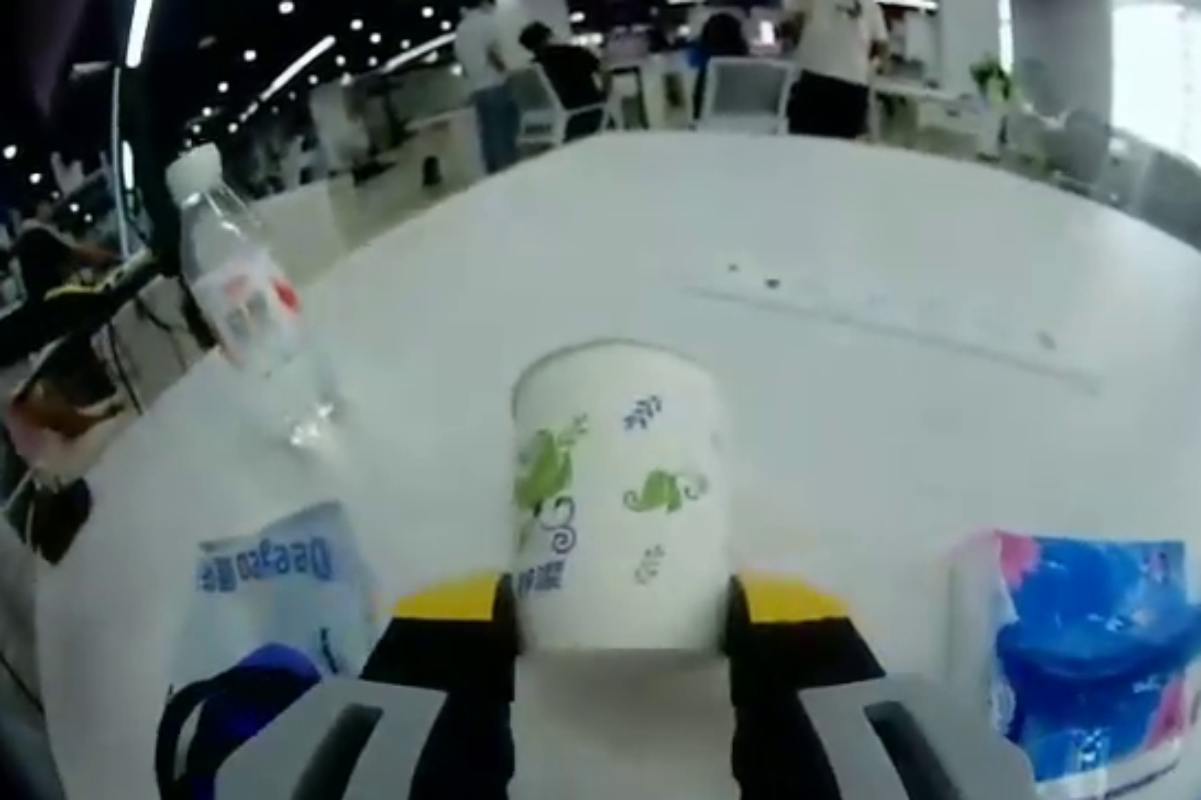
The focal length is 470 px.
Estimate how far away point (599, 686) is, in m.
0.118
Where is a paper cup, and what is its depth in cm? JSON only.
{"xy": [616, 497], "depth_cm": 10.0}
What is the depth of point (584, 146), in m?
0.799
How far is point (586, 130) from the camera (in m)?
2.442
